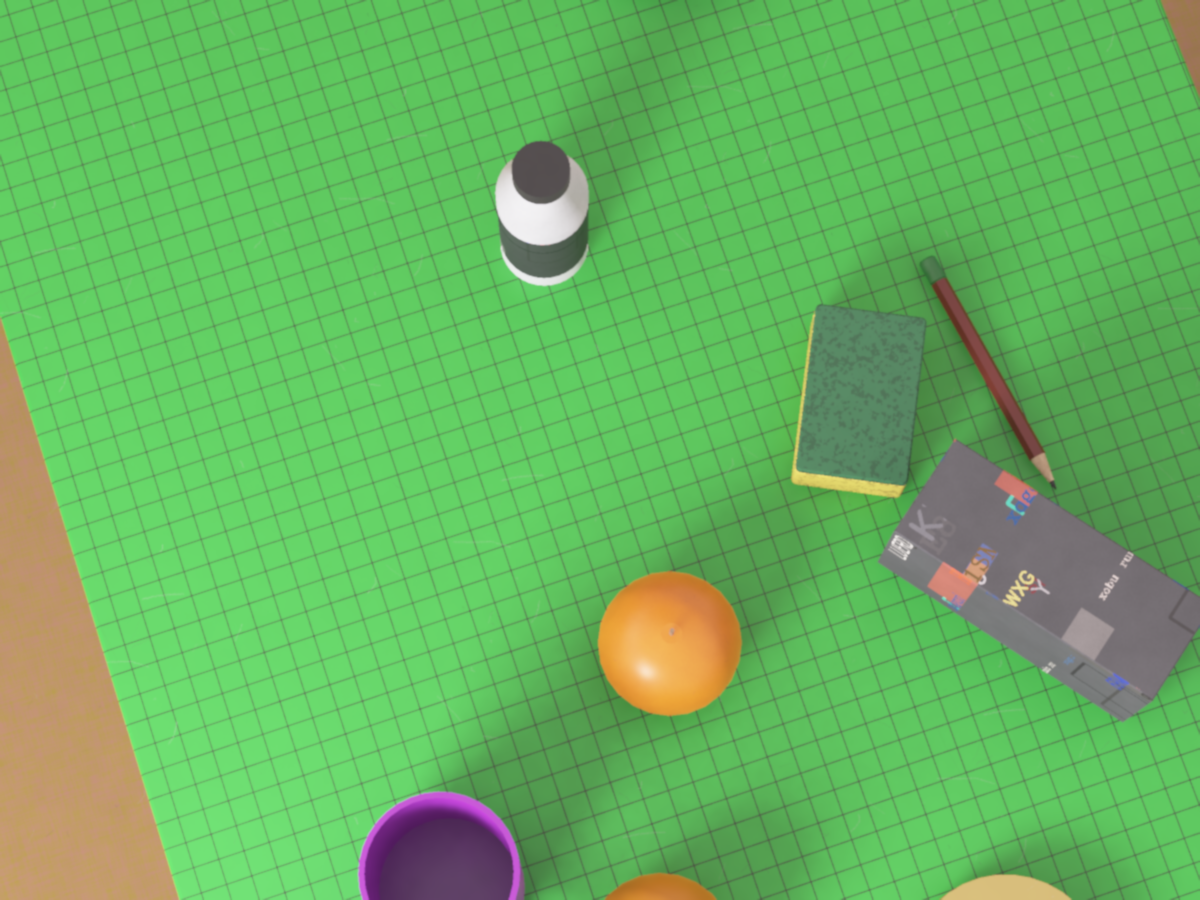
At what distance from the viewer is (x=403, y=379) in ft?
5.47

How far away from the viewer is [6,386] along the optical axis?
237.2cm

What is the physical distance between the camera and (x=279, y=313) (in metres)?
1.67

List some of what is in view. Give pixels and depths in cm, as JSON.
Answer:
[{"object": "box", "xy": [1043, 583], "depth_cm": 155.1}, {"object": "pencil", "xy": [986, 366], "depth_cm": 165.9}]

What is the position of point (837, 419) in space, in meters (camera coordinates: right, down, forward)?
(0.126, -0.016, 1.623)

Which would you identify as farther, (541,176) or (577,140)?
(577,140)

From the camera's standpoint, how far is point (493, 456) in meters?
1.66

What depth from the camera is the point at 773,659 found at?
163.4 centimetres

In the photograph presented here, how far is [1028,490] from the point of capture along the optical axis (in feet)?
5.12

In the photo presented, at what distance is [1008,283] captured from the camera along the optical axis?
1.68 meters

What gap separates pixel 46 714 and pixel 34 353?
70.7cm

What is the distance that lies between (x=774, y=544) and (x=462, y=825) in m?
0.23

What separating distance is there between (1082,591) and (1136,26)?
0.35 meters

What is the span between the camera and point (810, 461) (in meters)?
1.62

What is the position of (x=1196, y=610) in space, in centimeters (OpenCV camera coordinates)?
(30.2, 8.1, 154.9)

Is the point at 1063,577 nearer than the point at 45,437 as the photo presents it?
Yes

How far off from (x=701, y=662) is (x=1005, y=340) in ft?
0.85

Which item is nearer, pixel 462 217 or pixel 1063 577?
pixel 1063 577
